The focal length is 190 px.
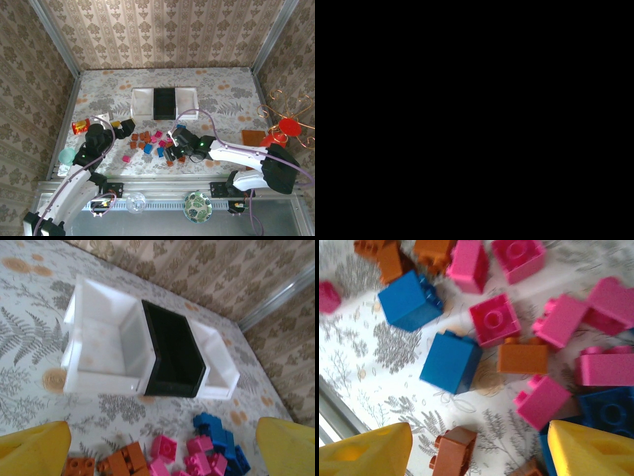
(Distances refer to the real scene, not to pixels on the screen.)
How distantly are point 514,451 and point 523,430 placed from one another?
0.062ft

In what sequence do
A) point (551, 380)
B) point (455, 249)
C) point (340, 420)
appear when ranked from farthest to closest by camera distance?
point (340, 420)
point (455, 249)
point (551, 380)

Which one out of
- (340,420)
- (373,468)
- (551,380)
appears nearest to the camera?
(373,468)

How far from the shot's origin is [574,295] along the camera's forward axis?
15.2 cm

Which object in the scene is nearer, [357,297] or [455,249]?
[455,249]

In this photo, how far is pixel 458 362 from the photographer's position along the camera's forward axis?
0.453 ft

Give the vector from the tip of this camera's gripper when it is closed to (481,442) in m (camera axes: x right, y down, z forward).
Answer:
(0.002, 0.035, 0.066)

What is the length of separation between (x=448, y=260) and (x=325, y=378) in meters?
0.18

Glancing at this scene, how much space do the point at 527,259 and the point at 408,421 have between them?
17.2 cm

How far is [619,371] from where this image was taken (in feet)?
0.37

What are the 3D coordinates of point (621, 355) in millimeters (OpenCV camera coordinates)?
(85, -2, 113)

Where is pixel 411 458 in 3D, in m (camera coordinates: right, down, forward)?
(-0.060, 0.091, 0.174)

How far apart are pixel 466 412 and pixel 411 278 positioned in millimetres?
121

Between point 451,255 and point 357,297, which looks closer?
point 451,255

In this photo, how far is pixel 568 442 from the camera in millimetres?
75

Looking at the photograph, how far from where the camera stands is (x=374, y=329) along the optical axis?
0.20 m

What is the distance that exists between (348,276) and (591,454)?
26.9 centimetres

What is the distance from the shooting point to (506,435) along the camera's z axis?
0.15 metres

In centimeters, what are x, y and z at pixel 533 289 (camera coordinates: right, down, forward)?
(4.7, -5.8, 16.1)

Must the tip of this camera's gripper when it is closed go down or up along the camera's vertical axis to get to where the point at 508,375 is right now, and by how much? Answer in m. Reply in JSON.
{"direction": "up", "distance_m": 0.021}

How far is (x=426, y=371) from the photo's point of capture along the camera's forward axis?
143 mm

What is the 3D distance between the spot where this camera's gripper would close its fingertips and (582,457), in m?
0.04

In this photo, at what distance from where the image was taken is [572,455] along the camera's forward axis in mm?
71

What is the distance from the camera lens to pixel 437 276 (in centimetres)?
18.5

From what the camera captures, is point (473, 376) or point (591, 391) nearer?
point (591, 391)

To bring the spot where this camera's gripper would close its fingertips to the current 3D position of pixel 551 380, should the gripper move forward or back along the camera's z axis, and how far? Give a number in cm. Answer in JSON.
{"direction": "forward", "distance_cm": 2.8}

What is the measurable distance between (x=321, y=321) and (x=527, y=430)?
0.25 metres
